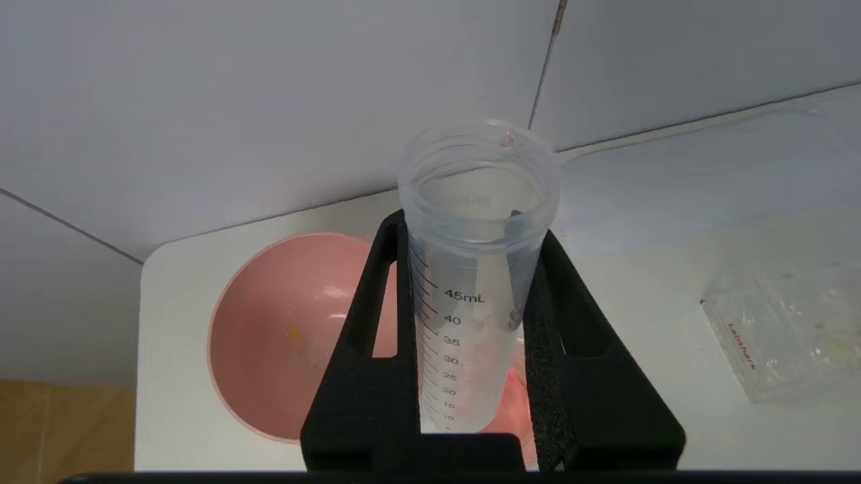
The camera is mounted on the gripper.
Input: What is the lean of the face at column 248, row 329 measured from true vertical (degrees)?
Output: 21
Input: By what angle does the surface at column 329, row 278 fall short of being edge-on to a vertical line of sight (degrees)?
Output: 35
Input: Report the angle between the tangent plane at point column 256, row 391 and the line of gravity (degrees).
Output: 19
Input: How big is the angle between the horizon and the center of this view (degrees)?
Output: 69
